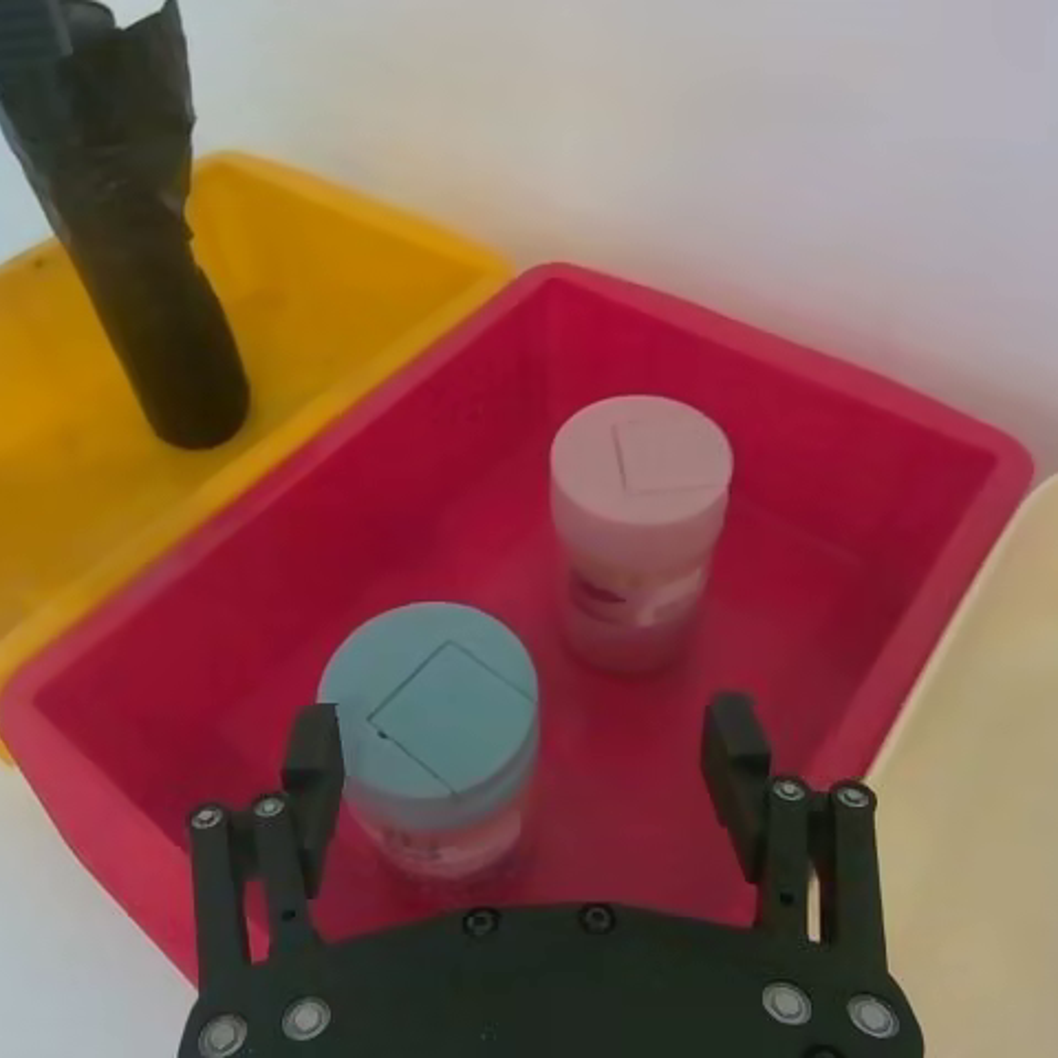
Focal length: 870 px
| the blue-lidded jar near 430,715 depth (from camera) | 19.0cm |
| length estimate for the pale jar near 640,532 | 8.7cm |
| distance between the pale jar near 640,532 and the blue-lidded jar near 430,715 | 7.5cm |
